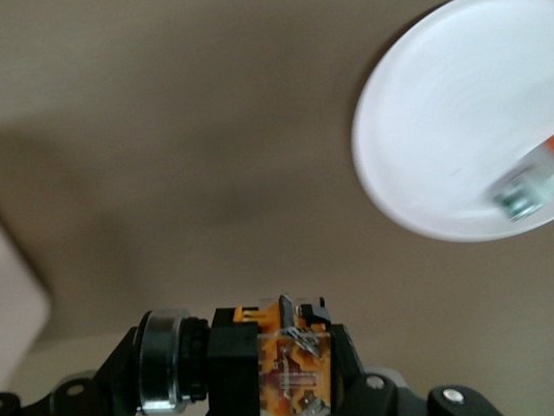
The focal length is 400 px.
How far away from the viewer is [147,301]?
17.07 inches

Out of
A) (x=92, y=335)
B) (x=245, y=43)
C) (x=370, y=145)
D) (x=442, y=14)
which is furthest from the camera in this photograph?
(x=92, y=335)

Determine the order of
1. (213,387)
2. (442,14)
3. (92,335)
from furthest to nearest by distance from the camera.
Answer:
(92,335)
(442,14)
(213,387)

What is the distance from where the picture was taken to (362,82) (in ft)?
0.951

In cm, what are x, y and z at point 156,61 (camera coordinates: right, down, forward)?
(-9.1, -11.1, 29.6)

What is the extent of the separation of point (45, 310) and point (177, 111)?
0.279 metres

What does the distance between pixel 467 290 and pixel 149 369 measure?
13.18 inches

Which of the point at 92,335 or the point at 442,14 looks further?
the point at 92,335

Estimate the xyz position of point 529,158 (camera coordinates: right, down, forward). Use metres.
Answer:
(0.187, -0.037, 0.301)

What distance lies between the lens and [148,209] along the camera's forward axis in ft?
1.210

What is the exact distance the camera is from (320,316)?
0.145m

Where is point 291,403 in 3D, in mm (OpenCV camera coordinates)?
(5, 65, 136)

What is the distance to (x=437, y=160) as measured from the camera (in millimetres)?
312

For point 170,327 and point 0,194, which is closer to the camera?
point 170,327

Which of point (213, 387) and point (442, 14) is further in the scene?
point (442, 14)

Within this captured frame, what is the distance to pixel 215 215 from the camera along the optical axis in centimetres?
36.5

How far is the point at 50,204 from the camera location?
0.377 metres

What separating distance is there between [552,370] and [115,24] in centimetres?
52.3

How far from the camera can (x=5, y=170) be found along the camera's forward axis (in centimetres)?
36.1

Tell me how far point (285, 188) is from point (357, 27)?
0.137 meters

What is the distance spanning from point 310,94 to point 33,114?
233 millimetres

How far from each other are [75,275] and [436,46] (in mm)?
402

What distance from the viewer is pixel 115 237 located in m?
0.391
